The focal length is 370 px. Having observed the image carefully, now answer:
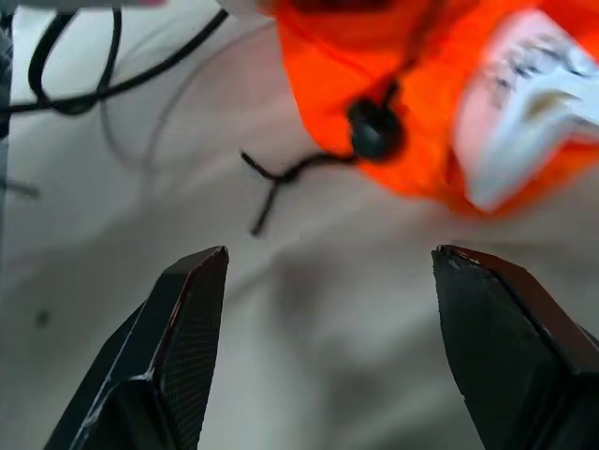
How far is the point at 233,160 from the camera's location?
158 mm

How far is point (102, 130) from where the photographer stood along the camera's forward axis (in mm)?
202

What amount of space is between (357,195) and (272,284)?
42 millimetres

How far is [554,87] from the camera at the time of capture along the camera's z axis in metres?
0.088

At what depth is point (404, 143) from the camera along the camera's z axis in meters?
0.121

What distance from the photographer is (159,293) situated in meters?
0.072

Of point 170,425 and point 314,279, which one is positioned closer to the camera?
point 170,425

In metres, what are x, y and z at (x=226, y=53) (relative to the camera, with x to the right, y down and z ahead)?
(-0.036, -0.090, 0.195)

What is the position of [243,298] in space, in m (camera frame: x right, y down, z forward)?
(-0.017, 0.025, 0.123)

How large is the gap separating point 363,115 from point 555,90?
0.054 m

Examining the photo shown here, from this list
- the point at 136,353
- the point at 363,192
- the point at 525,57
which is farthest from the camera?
the point at 363,192

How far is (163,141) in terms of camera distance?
0.601ft

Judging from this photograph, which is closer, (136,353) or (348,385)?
(136,353)

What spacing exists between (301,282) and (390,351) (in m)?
0.035

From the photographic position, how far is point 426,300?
0.101m

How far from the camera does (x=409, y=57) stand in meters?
0.119

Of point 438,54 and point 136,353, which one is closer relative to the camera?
point 136,353

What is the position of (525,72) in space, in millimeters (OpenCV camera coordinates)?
(58, -38, 92)

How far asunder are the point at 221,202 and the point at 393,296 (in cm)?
7.8

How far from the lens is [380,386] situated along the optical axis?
0.311ft

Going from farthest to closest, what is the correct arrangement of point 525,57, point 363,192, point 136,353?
point 363,192 > point 525,57 > point 136,353

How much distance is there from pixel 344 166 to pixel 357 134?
0.014 metres
